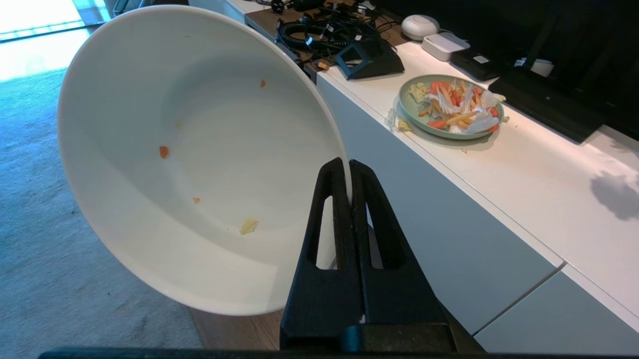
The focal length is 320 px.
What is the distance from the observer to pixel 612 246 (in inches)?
17.79

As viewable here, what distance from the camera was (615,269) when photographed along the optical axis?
42.9 centimetres

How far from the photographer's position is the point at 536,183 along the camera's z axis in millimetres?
525

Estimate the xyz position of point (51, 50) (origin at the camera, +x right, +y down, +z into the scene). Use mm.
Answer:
(-1333, -662, 1592)

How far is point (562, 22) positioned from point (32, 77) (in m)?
1.942

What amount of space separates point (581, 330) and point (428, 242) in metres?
0.264

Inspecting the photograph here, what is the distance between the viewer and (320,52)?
2.532 feet

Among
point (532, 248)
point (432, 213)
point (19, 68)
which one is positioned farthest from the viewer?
point (19, 68)

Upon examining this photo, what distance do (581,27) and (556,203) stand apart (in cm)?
39.0

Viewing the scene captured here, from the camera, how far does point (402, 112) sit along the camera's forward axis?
624mm

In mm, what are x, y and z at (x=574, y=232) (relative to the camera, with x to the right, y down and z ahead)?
(373, 72, 465)

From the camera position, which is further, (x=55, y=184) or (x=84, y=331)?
(x=55, y=184)

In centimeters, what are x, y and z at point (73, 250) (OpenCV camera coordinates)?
(-66.8, 18.3, 86.9)

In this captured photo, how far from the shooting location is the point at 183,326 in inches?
29.57

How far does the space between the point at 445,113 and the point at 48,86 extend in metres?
1.638

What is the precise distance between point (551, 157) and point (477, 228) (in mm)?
203

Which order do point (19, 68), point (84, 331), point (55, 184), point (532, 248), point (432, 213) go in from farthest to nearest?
point (19, 68) → point (55, 184) → point (84, 331) → point (432, 213) → point (532, 248)

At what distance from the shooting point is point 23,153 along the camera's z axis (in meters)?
1.105

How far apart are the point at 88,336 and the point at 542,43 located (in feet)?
3.890

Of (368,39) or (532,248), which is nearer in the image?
(532,248)

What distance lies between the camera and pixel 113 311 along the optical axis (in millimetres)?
766

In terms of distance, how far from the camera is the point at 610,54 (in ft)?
1.984

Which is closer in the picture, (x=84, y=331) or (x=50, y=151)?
(x=84, y=331)
